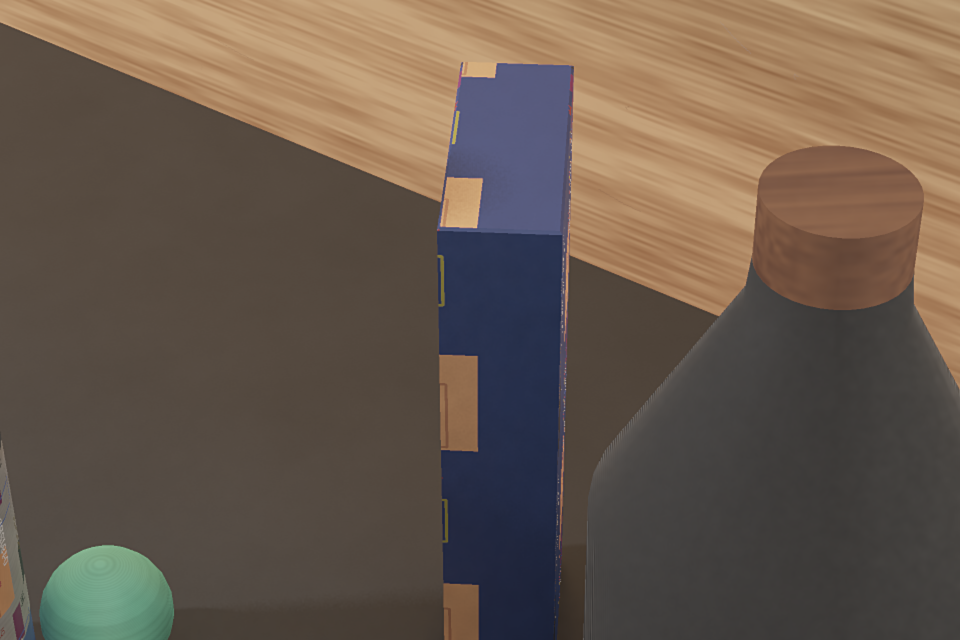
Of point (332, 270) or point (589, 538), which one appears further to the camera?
point (332, 270)

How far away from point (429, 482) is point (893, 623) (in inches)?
15.87

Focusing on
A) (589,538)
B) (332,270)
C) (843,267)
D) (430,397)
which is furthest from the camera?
(332,270)

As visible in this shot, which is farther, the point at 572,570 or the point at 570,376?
the point at 570,376

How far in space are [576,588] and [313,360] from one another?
0.517 ft

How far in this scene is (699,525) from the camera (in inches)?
17.10

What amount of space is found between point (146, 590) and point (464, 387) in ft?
0.497

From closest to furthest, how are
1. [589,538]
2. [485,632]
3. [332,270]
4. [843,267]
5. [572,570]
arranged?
[843,267] < [589,538] < [485,632] < [572,570] < [332,270]

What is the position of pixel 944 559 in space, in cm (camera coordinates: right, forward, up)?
(8.8, 43.3, -4.5)

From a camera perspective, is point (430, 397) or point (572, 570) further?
point (430, 397)

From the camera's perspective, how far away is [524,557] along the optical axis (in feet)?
2.212

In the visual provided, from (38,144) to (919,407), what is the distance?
0.639m

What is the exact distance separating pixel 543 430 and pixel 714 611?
0.213 metres

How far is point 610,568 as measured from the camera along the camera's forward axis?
451 millimetres

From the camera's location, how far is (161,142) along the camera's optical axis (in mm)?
999

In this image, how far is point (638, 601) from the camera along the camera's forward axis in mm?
444

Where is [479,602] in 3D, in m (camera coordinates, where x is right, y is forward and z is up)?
(0.000, 0.687, -0.085)

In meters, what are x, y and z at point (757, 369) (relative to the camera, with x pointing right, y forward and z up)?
(0.052, 0.426, -0.009)

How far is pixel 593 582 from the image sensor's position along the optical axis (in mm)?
464

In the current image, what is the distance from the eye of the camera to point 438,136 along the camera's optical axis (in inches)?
43.65

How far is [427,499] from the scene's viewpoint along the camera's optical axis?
0.814 meters

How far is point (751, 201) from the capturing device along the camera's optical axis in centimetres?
101.0

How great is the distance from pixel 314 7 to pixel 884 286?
2.402ft
